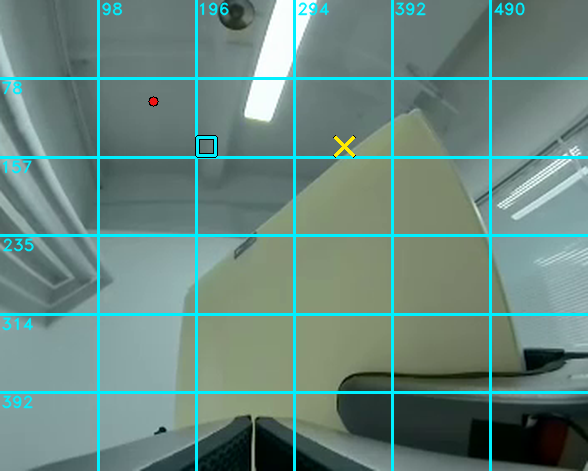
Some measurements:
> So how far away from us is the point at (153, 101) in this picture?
210 cm
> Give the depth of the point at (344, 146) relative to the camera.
305 cm
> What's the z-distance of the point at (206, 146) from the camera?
248 cm
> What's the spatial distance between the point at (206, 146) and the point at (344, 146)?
155 cm
